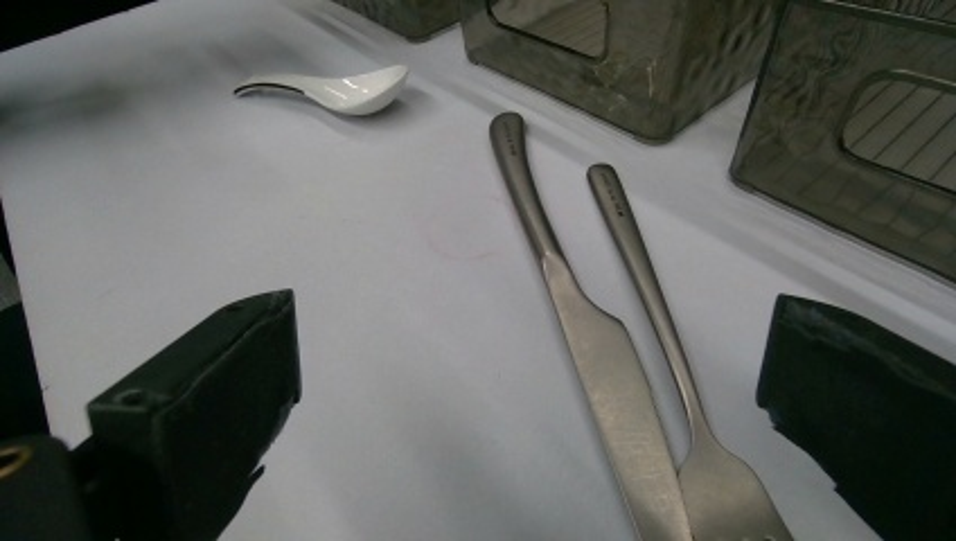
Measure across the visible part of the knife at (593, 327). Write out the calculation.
Real size: about 1.7 cm
Edge pixels: (567, 337), (614, 320)
Size in the image = sqrt((614 - 567)^2 + (337 - 320)^2) = 50 px
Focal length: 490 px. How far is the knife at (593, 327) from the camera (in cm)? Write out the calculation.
Distance = focal length * real size / size in the image = 490 * 1.7 / 50 = 16.7 cm
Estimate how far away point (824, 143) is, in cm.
16.9
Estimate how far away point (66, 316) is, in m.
0.209
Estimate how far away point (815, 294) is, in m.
0.167
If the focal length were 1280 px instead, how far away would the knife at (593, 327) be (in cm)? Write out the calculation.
Distance = focal length * real size / size in the image = 1280 * 1.7 / 50 = 43.5 cm
